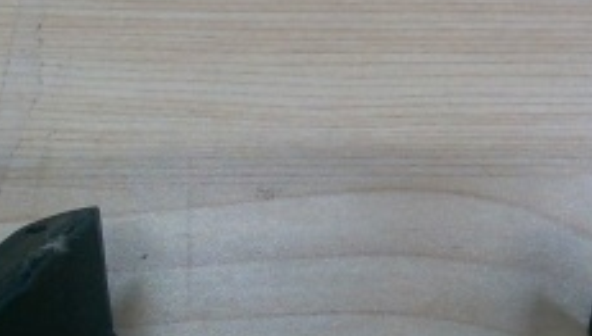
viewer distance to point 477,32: 13 cm
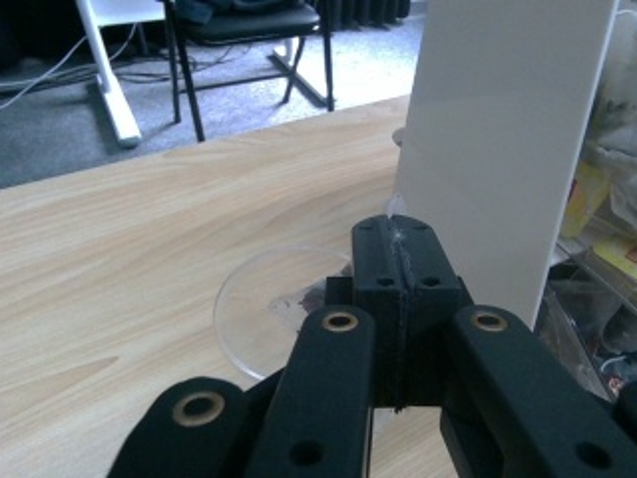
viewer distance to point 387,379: 8 cm
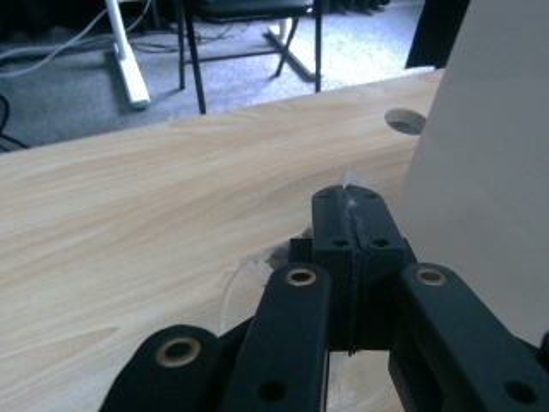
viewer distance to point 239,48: 167 cm
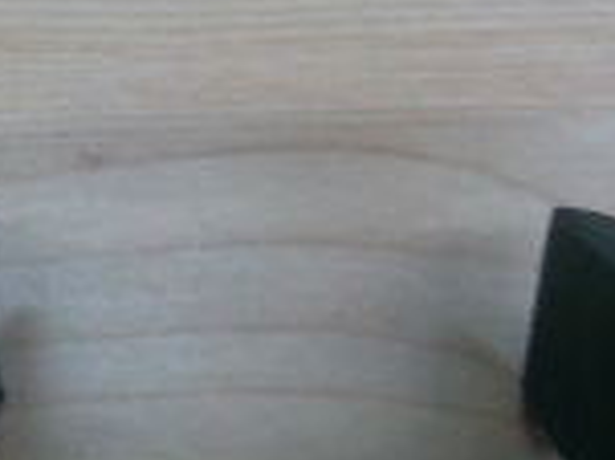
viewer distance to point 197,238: 11 cm
